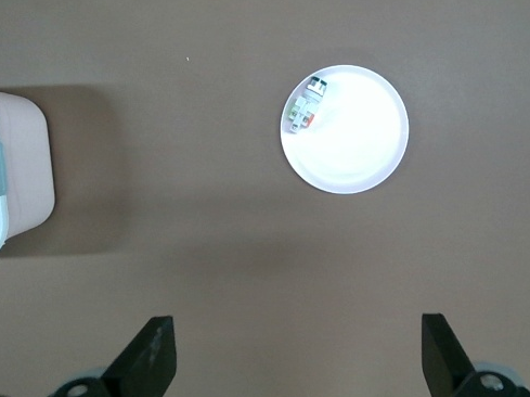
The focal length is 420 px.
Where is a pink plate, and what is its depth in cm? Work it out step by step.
Position in the image: (356, 140)
Edges: (344, 65), (344, 193)
Size in the image = 193 - 65 = 128 px
True size ≈ 18.5 cm
Distance = focal length · true size / size in the image = 420 · 18.5 / 128 = 60.7 cm
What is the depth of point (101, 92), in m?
0.623
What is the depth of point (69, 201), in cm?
63.8
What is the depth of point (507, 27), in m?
0.603
